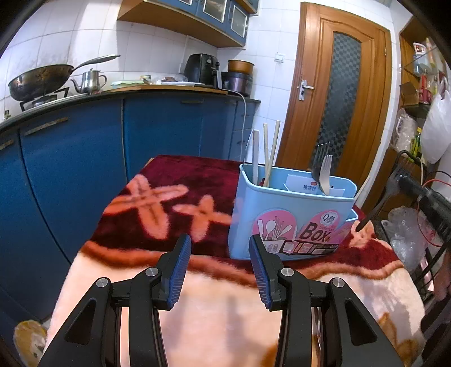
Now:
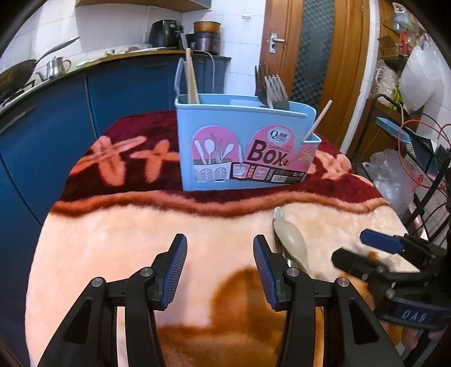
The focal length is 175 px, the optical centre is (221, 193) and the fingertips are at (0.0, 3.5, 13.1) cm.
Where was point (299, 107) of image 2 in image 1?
[341, 183]
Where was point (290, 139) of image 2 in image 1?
[336, 220]
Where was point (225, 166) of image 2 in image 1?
[278, 243]
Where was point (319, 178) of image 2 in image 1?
[347, 245]
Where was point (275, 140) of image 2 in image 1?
[325, 222]
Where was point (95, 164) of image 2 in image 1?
[134, 208]
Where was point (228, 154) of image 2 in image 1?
[284, 234]
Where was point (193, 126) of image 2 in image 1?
[260, 208]
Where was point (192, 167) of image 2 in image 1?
[248, 241]
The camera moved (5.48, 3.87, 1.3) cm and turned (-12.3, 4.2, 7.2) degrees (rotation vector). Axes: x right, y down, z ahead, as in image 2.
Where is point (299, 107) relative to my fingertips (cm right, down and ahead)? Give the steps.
Match in image 1: (341, 183)
Lens distortion: too large to triangulate
Depth ≈ 22.2 cm
Right of the camera ≈ 11.8 cm
Down from the camera ≈ -12.9 cm
Offset = (right, down, depth) - fingertips = (11.8, -12.9, 22.2) - (0.0, 3.5, 13.1) = (11.8, -16.4, 9.1) cm
Between the fingers? no
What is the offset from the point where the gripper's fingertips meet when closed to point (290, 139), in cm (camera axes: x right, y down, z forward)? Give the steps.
Match in image 1: (336, 220)
Lens distortion: too large to triangulate
Depth ≈ 18.7 cm
Right of the camera ≈ 8.0 cm
Down from the camera ≈ -6.3 cm
Offset = (right, down, depth) - fingertips = (8.0, -6.3, 18.7) - (0.0, 3.5, 13.1) = (8.0, -9.8, 5.6) cm
Between the fingers? no
